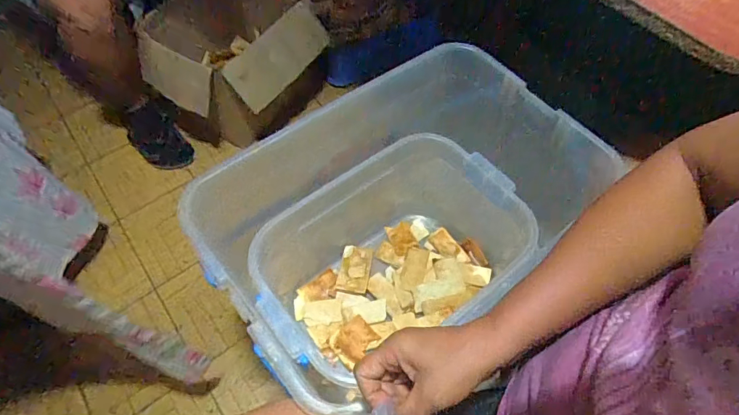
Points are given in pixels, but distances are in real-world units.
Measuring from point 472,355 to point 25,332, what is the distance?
94.0 centimetres

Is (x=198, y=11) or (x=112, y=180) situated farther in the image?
(x=198, y=11)

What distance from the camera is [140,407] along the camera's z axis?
89.6 centimetres

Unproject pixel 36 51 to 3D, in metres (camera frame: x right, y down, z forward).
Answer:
(-0.775, -0.363, 1.099)

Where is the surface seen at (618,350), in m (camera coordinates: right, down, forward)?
(0.166, 0.095, 0.288)

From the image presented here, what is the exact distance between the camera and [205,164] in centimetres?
127.0

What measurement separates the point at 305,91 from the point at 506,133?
721 mm

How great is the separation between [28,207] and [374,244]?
25.72 inches

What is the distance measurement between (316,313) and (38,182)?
0.62 meters

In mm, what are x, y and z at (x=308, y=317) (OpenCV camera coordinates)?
(-91, 169, 689)

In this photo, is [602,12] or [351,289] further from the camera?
[351,289]

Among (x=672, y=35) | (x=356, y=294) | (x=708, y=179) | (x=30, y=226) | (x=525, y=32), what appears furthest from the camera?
(x=30, y=226)

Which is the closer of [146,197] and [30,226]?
[30,226]

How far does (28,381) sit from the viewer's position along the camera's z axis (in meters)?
0.89

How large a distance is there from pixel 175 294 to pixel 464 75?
774 mm

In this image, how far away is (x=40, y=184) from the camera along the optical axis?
894 millimetres

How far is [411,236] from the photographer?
0.77 m

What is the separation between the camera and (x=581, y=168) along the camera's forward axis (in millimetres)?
624

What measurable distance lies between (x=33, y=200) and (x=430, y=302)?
76.1 centimetres

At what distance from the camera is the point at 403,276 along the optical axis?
71.3 centimetres

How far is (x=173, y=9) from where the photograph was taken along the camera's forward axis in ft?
4.55

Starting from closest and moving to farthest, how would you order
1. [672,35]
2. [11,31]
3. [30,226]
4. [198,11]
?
1. [672,35]
2. [30,226]
3. [11,31]
4. [198,11]

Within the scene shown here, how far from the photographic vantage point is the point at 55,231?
0.93 meters
